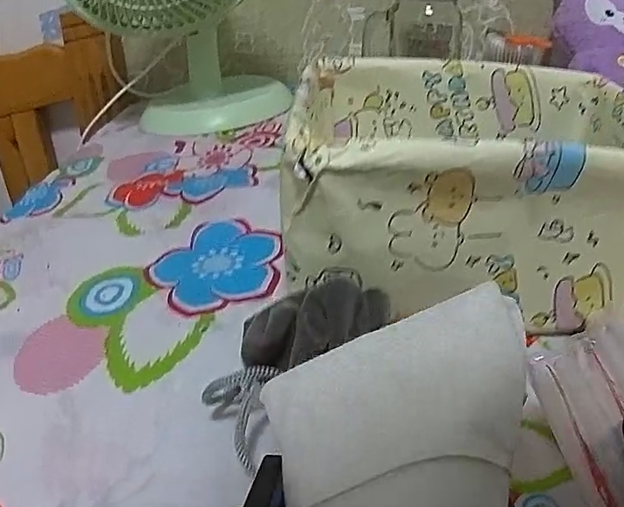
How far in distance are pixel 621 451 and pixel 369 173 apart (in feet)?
0.41

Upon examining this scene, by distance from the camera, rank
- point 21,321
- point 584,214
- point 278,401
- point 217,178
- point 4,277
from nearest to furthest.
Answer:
point 278,401 < point 584,214 < point 21,321 < point 4,277 < point 217,178

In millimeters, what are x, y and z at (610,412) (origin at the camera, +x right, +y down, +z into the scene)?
(81, 41, 125)

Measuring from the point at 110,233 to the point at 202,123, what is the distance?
7.92 inches

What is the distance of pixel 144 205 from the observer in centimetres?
39.1

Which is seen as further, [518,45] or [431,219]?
[518,45]

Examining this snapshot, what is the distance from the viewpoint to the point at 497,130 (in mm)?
326

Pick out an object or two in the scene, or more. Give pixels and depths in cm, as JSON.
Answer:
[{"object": "grey drawstring pouch", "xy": [318, 325], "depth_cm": 18.4}, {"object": "flowered bedspread", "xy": [38, 387], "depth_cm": 23.5}]

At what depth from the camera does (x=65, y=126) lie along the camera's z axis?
2.324ft

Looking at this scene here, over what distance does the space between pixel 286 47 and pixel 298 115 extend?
47.6 centimetres

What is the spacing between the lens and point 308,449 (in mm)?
99

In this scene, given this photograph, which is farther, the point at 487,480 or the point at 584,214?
the point at 584,214

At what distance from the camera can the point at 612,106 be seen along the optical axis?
0.930ft

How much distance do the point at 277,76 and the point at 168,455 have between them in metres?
0.57

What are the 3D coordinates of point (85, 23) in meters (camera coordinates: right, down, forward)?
(-0.291, -0.297, 0.596)

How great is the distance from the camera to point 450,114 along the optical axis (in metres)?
0.32

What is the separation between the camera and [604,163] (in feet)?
0.60

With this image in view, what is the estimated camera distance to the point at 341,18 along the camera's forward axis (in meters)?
0.63
